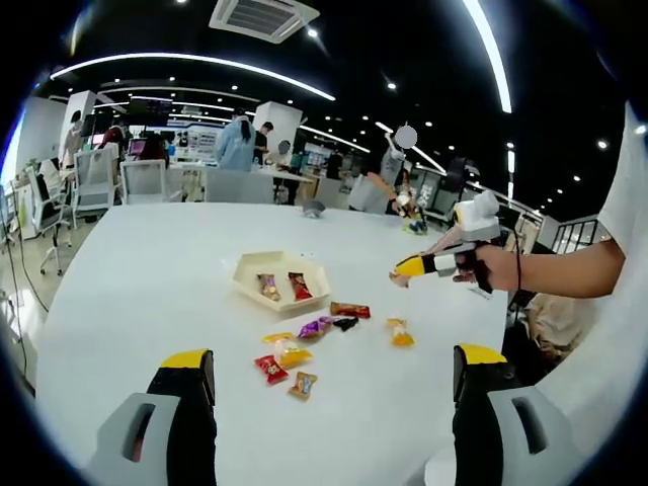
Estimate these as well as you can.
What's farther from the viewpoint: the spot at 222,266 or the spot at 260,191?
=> spot at 260,191
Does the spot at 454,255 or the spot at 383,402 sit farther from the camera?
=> spot at 454,255
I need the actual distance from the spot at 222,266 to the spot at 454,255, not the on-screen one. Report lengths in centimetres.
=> 47.0
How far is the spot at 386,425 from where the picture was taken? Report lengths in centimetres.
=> 20.4
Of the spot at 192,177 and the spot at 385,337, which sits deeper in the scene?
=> spot at 192,177
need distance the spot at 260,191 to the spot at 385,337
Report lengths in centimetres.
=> 109.5
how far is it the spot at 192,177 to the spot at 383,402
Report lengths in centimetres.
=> 399.3
